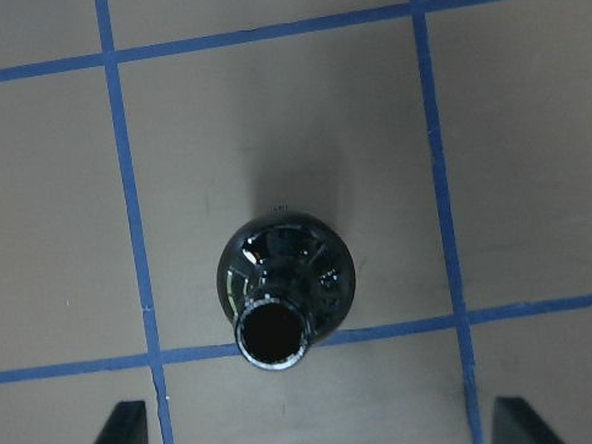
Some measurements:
Seen from the camera, point (414, 349) lies at a depth of 446 millimetres.
Seen from the camera, point (547, 217) lies at a depth of 438 millimetres.
Seen from the camera, point (471, 188) lies at a depth of 436 millimetres.
Seen from the camera, point (9, 376) lies at a depth of 452 millimetres.
Seen from the camera, point (460, 301) lies at a depth of 443 millimetres.
Seen from the camera, point (468, 216) lies at a depth of 438 millimetres.
By my estimate, point (565, 227) is 438 millimetres from the camera.
distance from point (9, 376) to point (468, 216) is roughly 387 millimetres
